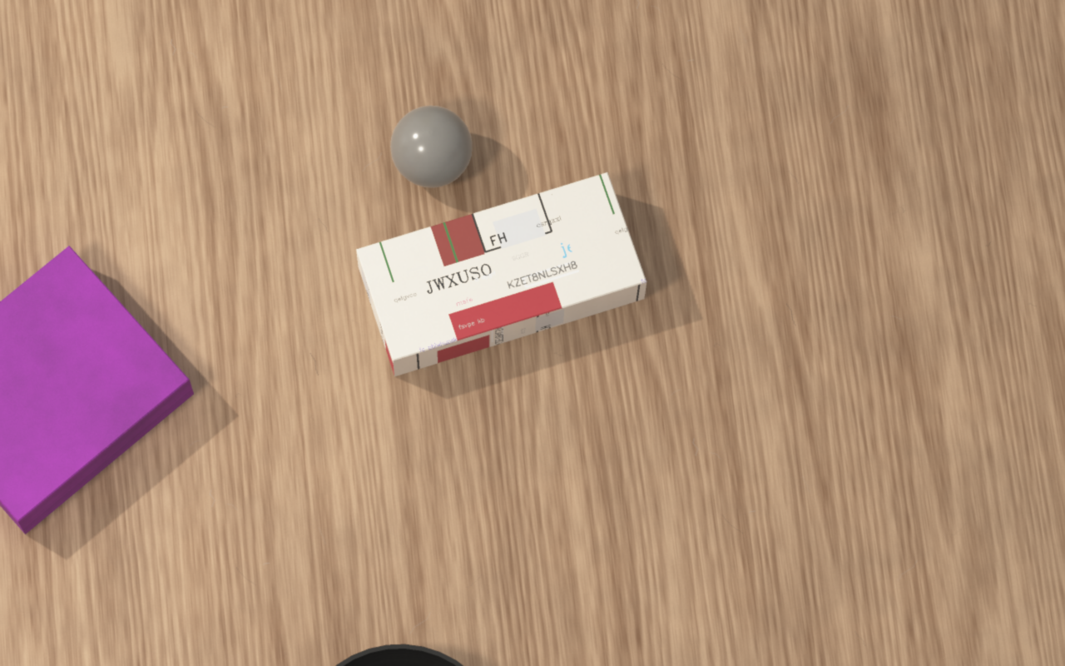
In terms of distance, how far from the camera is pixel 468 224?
2259 mm

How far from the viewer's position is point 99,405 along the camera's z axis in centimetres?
222.0

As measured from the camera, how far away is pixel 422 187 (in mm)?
2308

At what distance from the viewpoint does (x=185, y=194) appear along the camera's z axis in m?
2.304

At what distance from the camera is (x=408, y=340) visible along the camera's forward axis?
223.4 cm

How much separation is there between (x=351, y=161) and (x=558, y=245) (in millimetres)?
167

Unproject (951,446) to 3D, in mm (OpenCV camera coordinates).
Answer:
(286, 78, 2258)

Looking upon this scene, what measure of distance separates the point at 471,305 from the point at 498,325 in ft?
0.076

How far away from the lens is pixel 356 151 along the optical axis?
7.596 feet

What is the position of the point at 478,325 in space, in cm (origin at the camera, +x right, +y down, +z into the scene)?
(-3.7, -0.5, 223.8)

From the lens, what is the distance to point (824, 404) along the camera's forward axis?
2.265m

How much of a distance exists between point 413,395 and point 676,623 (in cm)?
23.9

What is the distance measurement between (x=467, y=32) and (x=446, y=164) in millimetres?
126

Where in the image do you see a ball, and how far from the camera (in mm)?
[431,146], 2258 mm

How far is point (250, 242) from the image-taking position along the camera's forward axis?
2295mm
